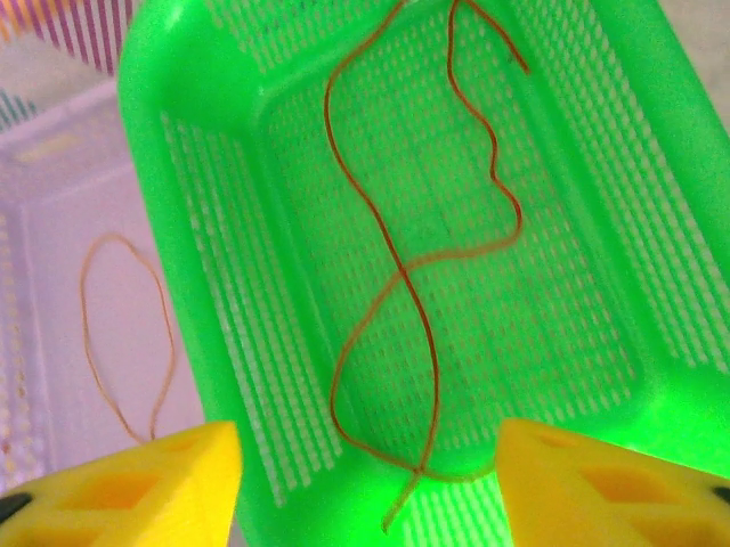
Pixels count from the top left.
<question>What's the lateral misalignment of the green basket at 194,68 relative to the jaws? (in centimetres)</question>
<answer>left: 11.1</answer>
<question>By how much should the gripper move forward to bring its tips level with the green basket at 194,68? (in centimetres) Number only.</question>
<answer>25.3</answer>
<question>Which vertical adjustment, up or down in the camera picture, aims the jaws straight at the green basket at 194,68?</question>
<answer>up</answer>
